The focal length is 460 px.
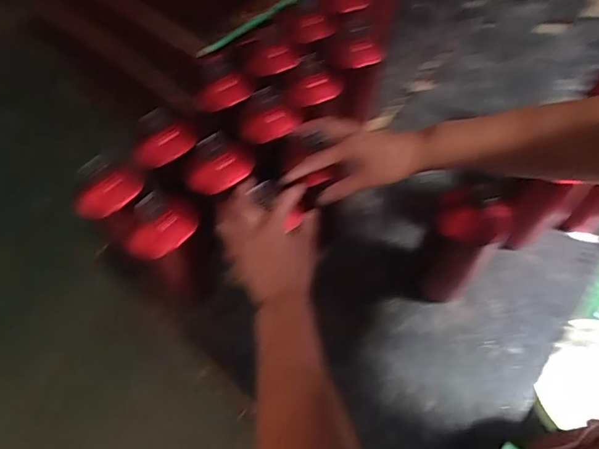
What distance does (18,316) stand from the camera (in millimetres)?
1983

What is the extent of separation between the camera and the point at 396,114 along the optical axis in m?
0.853

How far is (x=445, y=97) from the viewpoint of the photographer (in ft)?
2.905

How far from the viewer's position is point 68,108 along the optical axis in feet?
5.076

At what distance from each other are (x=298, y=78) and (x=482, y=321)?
41.8 cm

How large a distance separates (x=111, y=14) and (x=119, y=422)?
1.352 m

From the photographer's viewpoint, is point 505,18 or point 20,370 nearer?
point 505,18

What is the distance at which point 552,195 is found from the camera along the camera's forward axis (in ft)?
1.941

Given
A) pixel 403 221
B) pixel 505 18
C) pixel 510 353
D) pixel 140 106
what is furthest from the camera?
pixel 140 106

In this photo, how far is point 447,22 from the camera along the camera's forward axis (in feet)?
3.293

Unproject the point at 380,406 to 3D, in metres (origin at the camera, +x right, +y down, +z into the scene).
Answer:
(0.099, 0.223, 0.574)

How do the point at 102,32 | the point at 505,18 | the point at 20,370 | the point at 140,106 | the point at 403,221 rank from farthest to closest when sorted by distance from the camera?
the point at 20,370
the point at 140,106
the point at 102,32
the point at 505,18
the point at 403,221

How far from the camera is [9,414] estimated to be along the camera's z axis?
1632 mm

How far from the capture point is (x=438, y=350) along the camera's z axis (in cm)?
62.3

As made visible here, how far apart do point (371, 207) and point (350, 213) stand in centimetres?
3.3

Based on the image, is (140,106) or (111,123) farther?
(111,123)

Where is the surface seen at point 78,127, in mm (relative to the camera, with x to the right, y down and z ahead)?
(-808, -352, 1636)

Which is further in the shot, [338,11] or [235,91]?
[338,11]

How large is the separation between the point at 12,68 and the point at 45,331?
1083 mm

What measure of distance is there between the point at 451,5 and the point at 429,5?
0.170 feet

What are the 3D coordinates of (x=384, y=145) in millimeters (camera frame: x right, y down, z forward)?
(89, -83, 493)

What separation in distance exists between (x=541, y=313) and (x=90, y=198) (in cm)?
60.7

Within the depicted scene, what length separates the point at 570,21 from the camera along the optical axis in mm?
1010
